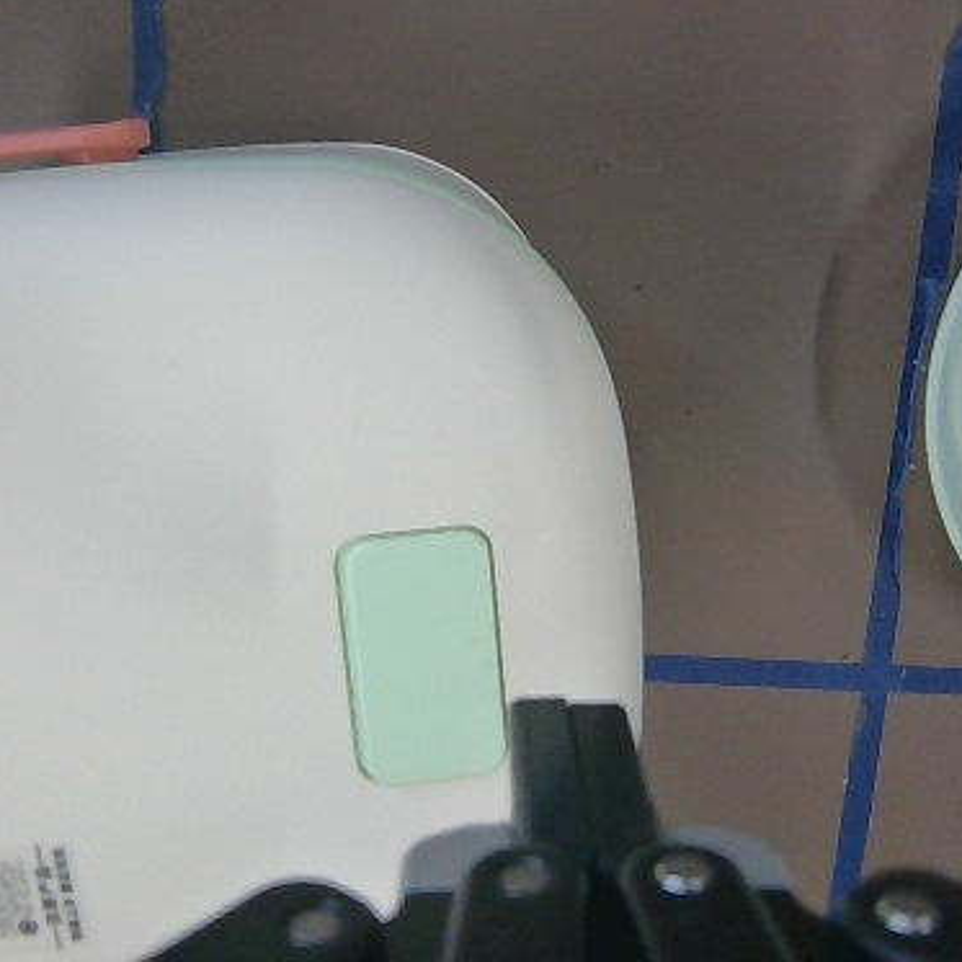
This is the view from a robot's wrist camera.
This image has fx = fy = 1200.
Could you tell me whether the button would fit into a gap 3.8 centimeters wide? yes
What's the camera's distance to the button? approx. 19.8 centimeters
